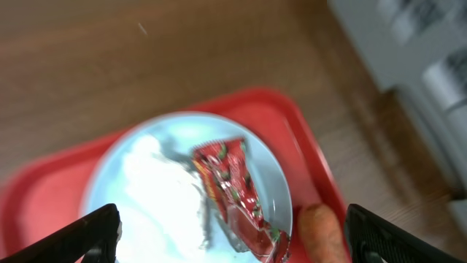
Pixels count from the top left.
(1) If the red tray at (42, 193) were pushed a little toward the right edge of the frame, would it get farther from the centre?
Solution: no
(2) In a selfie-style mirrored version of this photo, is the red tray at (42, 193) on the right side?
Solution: yes
